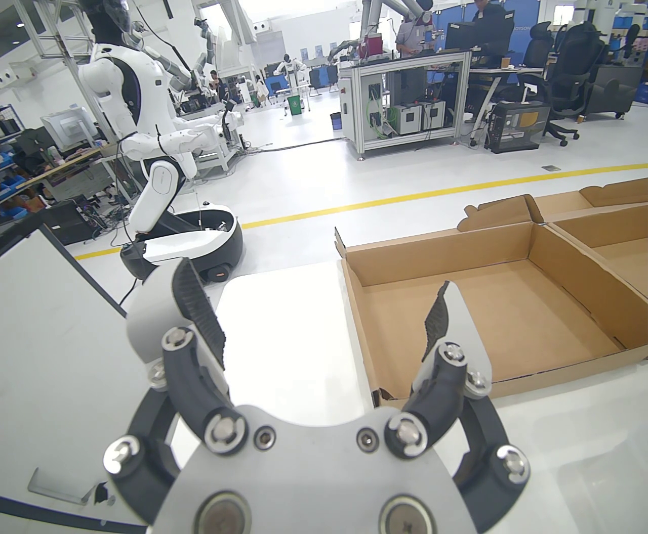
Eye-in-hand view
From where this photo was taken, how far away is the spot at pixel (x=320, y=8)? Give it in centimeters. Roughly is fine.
437 cm
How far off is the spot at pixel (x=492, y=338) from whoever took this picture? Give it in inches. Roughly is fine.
12 in
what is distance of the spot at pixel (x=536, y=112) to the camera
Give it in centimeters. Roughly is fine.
221 cm
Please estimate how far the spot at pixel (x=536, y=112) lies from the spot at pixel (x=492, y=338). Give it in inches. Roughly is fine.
127 in
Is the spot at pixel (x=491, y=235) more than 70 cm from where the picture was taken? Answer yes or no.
no
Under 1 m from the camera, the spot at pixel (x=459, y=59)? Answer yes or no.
no
